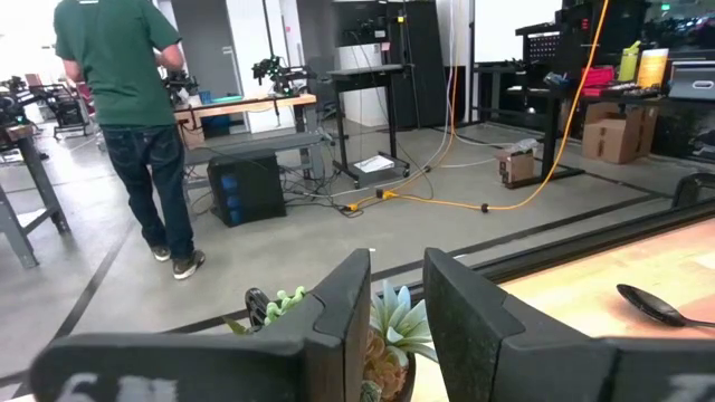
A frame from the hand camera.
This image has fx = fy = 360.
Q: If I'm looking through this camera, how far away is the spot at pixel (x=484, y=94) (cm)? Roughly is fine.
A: 429 centimeters
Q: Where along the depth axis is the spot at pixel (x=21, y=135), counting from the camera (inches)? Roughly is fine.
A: 95 inches
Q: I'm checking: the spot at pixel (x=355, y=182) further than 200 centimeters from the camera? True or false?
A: True
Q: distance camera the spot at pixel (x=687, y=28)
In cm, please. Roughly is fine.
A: 240 centimeters
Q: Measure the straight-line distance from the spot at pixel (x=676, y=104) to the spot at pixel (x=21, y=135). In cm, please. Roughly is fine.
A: 409 centimeters
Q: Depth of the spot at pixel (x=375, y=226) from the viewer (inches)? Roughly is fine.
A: 99 inches
